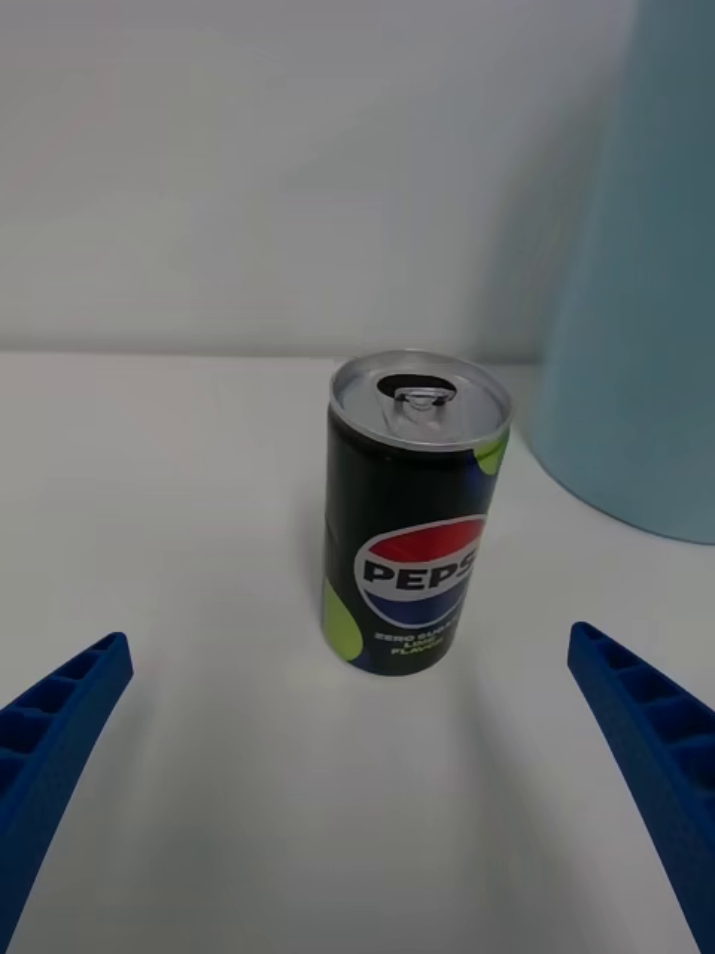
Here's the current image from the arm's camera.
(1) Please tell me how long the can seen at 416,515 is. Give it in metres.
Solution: It's about 0.110 m long.
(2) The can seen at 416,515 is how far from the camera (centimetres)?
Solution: It's about 15.9 cm away.
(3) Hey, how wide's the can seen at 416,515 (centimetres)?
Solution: 4.9 cm, roughly.
